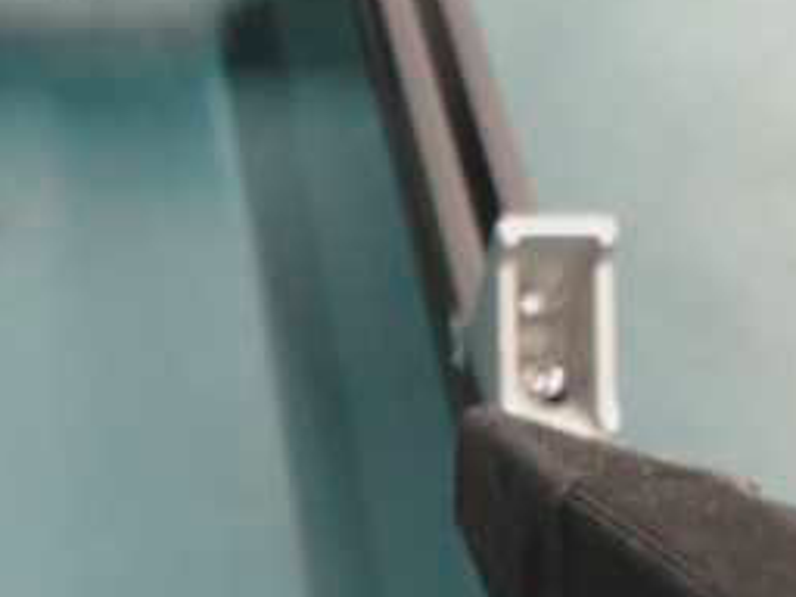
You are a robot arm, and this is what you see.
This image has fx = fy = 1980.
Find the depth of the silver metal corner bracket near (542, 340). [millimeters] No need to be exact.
324 mm
